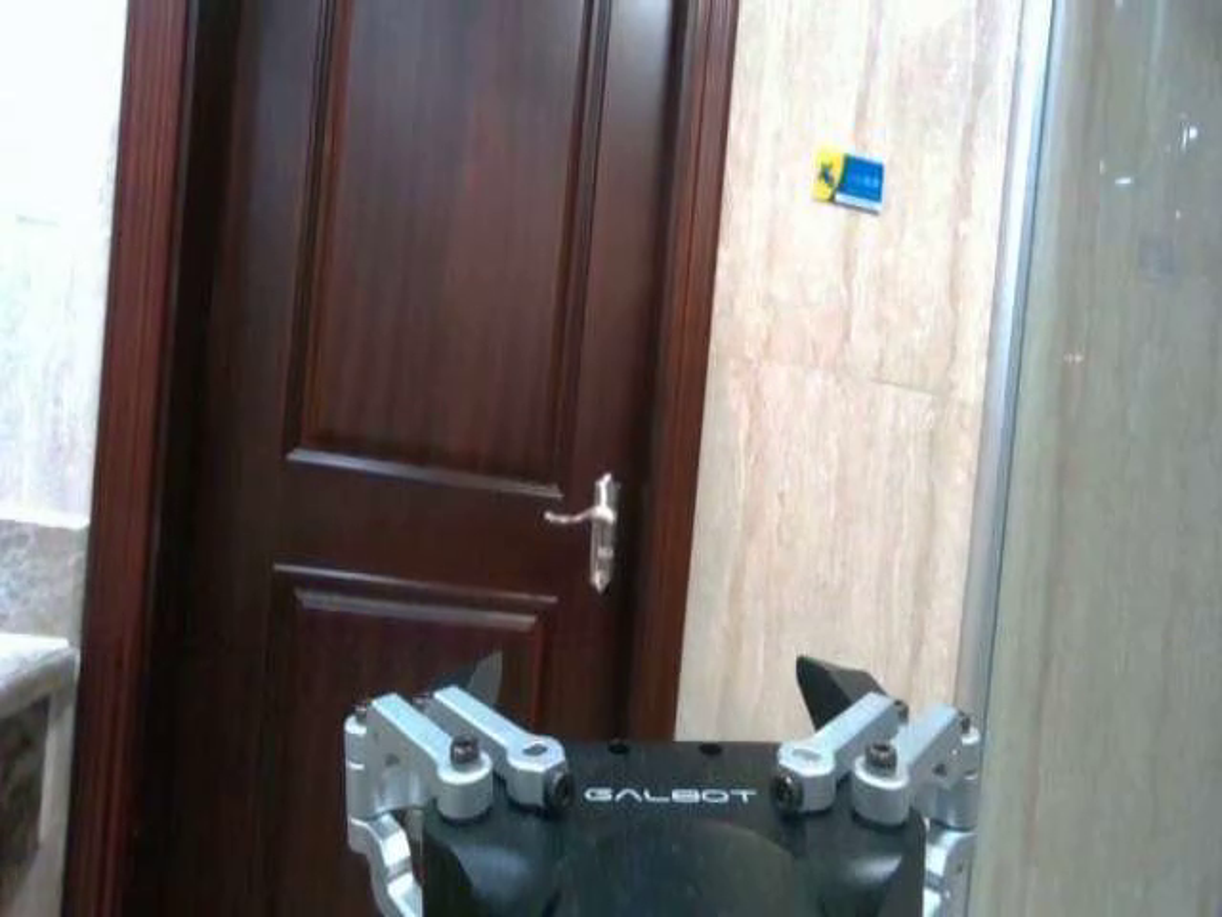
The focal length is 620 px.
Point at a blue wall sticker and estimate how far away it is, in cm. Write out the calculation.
Location: (850, 178)
Opposite edges: (813, 172), (882, 187)
Apparent span = sqrt((882 - 813)^2 + (187 - 172)^2) = 71 px
True span ≈ 12.2 cm
Depth = focal length * true span / apparent span = 620 * 12.2 / 71 = 106.5 cm
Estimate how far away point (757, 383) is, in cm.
97.7
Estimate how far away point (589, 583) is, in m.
1.01
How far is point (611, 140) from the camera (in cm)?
102.9
